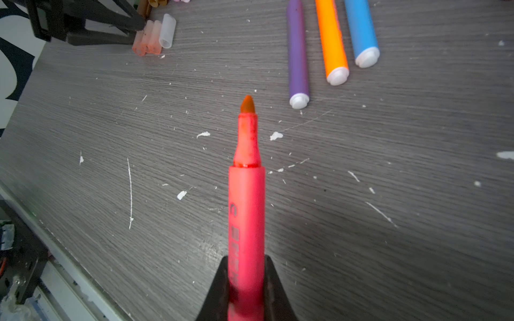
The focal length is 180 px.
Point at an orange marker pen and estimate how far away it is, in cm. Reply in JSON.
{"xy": [247, 173], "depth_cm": 6.7}
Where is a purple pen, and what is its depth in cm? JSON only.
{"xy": [298, 74], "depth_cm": 14.6}
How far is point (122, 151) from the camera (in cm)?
22.6
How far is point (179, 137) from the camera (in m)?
0.20
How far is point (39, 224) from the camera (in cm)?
26.1
